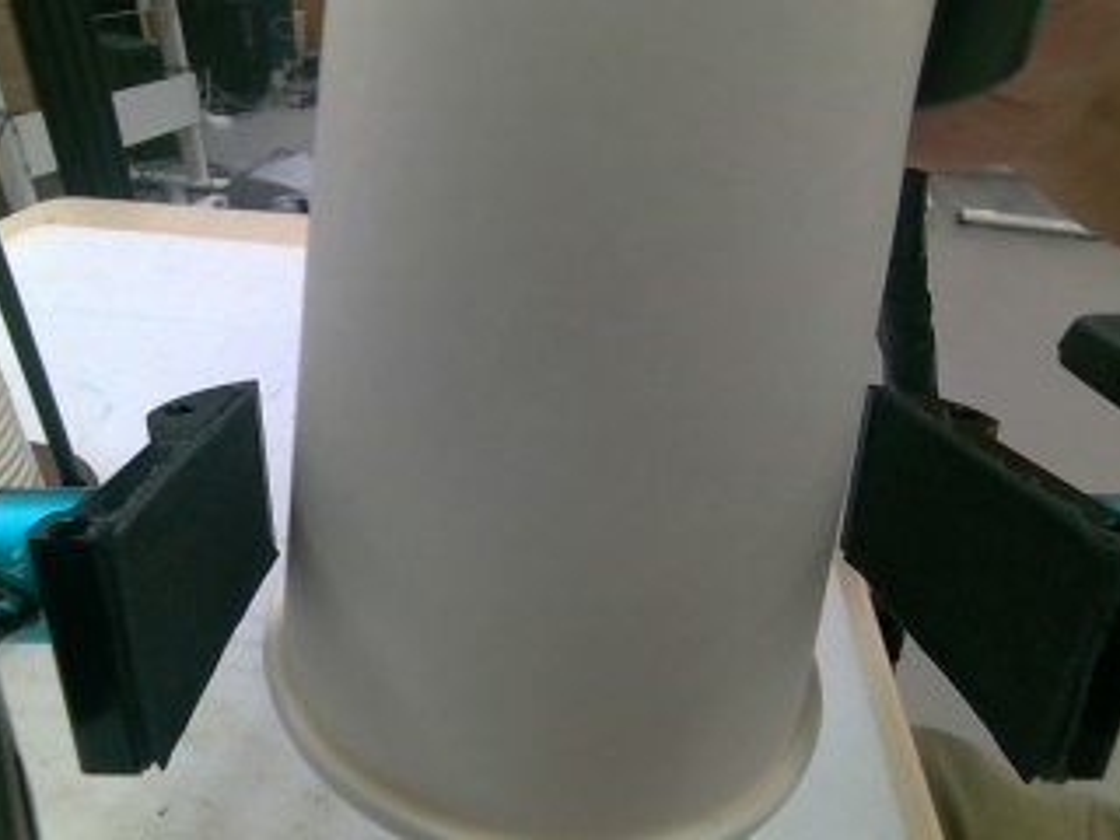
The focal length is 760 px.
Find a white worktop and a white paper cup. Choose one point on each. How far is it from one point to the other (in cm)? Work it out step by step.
White worktop: at (169, 316), depth ~ 42.0 cm
White paper cup: at (572, 404), depth ~ 6.9 cm
Offset in the image plane ~ 19.4 cm
Depth offset = 42.0 - 6.9 = 35.1 cm
Distance = sqrt(offset in the image plane**2 + depth offset**2) = sqrt(19.4**2 + 35.1**2) = 40.1 cm
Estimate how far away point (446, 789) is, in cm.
8.3
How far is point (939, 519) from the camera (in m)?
0.085
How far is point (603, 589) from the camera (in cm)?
7.4
